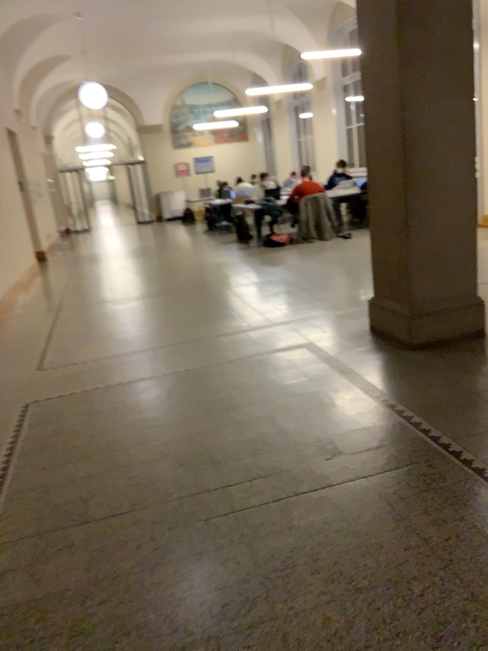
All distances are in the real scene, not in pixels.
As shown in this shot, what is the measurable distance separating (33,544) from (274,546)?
100cm

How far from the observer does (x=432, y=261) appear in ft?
12.4

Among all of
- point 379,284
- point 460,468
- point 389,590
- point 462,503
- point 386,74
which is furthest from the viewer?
point 379,284

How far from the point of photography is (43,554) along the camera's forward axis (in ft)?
7.09

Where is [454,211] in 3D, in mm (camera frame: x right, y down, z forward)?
(1433, -724, 3678)

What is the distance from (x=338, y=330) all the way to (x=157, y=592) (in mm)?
2885

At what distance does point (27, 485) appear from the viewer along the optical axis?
270 centimetres

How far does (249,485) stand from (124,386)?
167 cm

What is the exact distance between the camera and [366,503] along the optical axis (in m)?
2.22

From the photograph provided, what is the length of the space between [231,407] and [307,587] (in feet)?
5.10

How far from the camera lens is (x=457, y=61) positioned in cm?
348

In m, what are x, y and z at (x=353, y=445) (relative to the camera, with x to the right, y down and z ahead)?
(0.54, 0.62, 2.68)

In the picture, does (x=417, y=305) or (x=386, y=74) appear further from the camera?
(x=417, y=305)

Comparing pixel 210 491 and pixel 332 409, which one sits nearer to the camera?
pixel 210 491

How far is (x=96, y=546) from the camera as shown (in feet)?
7.09

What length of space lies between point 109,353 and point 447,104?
10.4ft

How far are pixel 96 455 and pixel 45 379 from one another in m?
1.50

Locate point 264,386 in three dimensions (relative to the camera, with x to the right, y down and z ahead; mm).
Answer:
(140, 443, 3543)

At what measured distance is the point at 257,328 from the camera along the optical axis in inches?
188

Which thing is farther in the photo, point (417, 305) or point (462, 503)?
point (417, 305)

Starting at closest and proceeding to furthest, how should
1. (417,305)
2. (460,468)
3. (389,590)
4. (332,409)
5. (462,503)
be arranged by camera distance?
(389,590) < (462,503) < (460,468) < (332,409) < (417,305)

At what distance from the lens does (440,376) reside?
10.9 ft

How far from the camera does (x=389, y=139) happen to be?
3629mm
